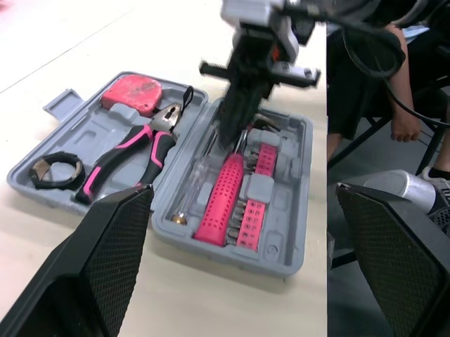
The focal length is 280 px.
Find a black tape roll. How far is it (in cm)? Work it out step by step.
Location: (36, 173)
Edges: (29, 170), (84, 170)
Apparent span = 84 - 29 = 55 px
True span ~ 4.5 cm
Depth = focal length * true span / apparent span = 280 * 4.5 / 55 = 22.9 cm
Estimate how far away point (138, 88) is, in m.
0.328
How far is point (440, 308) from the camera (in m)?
0.057
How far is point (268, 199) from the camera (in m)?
0.241
